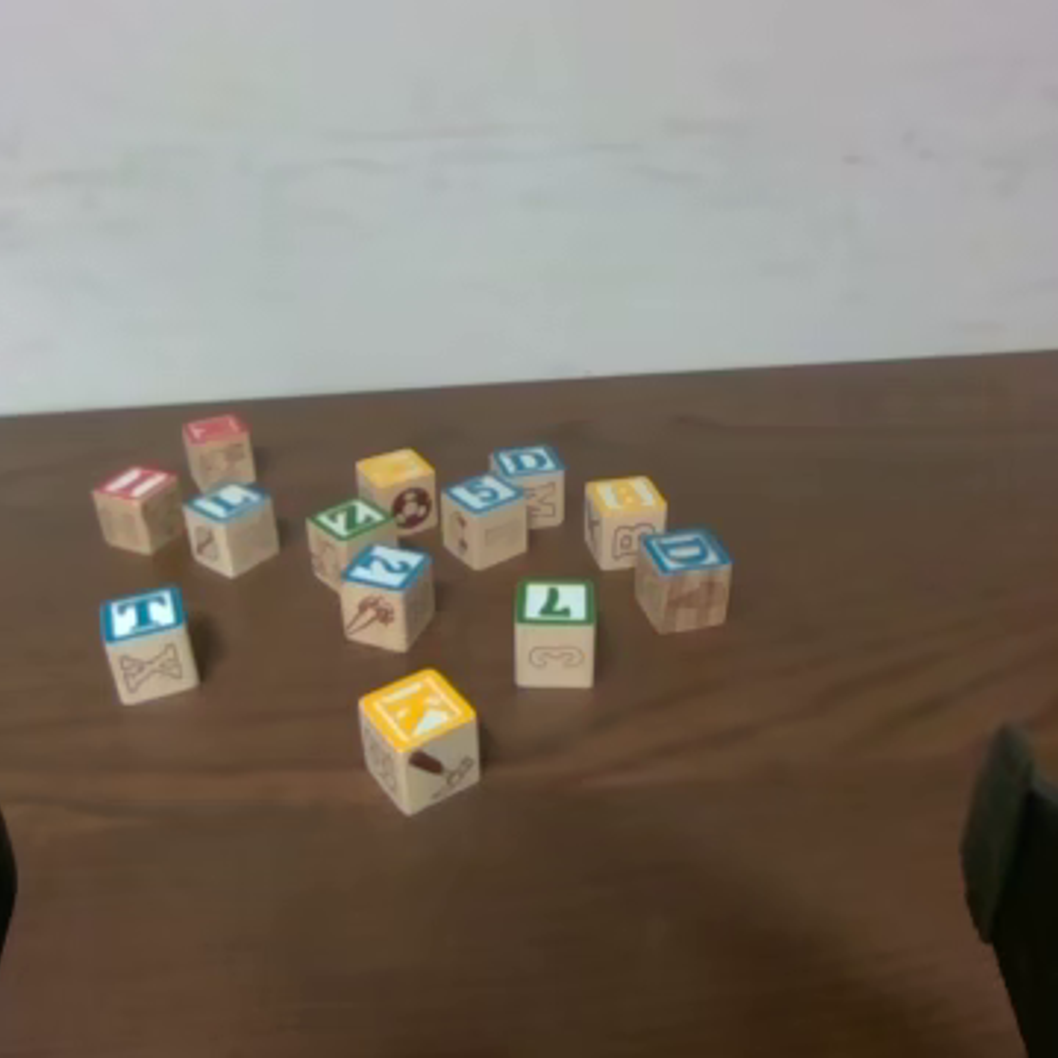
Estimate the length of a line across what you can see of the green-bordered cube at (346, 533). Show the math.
Physical size: about 3.7 cm
Opposite edges: (313, 561), (379, 508)
Size in pixels = sqrt((379 - 313)^2 + (561 - 508)^2) = 85 px
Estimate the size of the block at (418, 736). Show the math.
Physical size: about 4.1 cm
Opposite edges: (393, 685), (448, 796)
Size in pixels = sqrt((448 - 393)^2 + (796 - 685)^2) = 124 px
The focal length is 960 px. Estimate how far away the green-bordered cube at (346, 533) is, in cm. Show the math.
Depth = focal length * physical size / size in pixels = 960 * 3.7 / 85 = 41.8 cm
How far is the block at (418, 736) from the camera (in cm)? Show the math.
Depth = focal length * physical size / size in pixels = 960 * 4.1 / 124 = 31.7 cm
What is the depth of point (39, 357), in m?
0.590
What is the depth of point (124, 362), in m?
0.597
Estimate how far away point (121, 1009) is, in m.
0.260
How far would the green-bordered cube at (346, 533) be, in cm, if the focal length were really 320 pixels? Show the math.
Depth = focal length * physical size / size in pixels = 320 * 3.7 / 85 = 13.9 cm
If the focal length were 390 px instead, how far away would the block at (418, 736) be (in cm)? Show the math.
Depth = focal length * physical size / size in pixels = 390 * 4.1 / 124 = 12.9 cm
